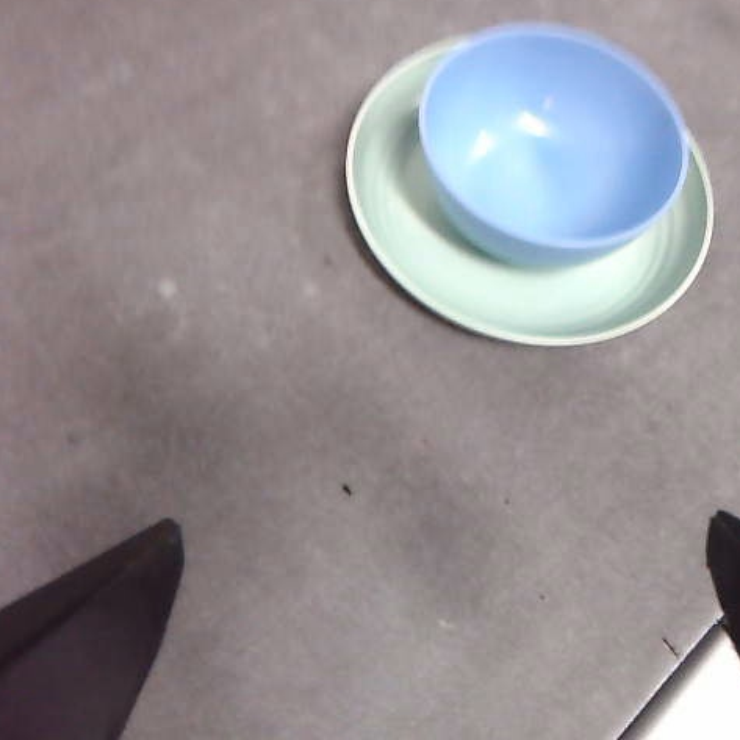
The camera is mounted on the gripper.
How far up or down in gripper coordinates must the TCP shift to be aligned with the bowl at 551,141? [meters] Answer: In the tool frame, the vertical correction needed to align with the bowl at 551,141 is 0.048 m up.
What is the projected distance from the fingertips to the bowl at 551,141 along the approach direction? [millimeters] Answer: 330 mm from the fingertips.
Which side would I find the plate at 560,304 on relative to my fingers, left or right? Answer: It's right for the plate at 560,304.
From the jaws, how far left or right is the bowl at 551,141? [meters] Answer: 0.059 m right to line up with the bowl at 551,141.
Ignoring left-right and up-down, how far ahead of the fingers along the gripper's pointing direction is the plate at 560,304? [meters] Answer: About 0.257 m, forward only.
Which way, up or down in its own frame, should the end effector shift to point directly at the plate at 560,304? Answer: In the gripper frame, pointing straight at the plate at 560,304 requires the gripper to move down.
